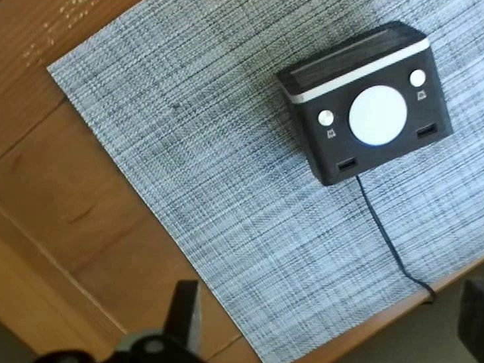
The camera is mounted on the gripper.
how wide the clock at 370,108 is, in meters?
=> 0.099 m.
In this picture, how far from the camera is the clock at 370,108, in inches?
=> 13.0 in.
